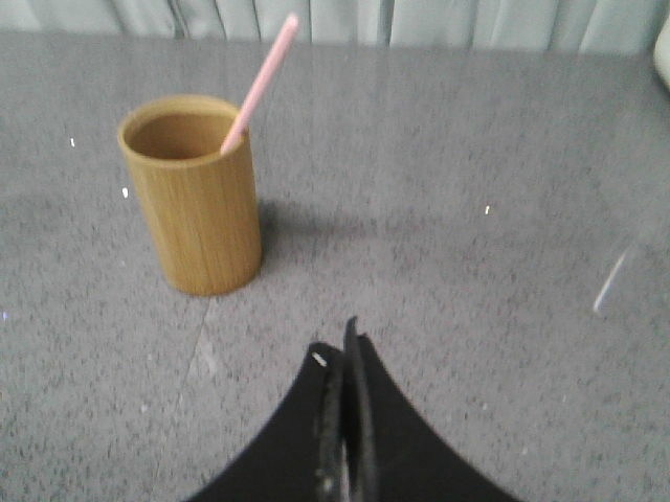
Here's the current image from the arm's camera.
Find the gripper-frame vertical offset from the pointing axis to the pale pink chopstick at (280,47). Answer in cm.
up: 7.0

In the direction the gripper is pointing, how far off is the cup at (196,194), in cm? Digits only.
21.5

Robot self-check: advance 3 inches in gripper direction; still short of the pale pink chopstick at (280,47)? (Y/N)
Y.

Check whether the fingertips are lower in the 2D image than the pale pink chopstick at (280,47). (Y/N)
Y.

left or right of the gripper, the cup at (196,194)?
left

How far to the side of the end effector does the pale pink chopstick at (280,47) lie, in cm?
left: 3.4

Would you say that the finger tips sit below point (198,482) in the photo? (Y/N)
N.

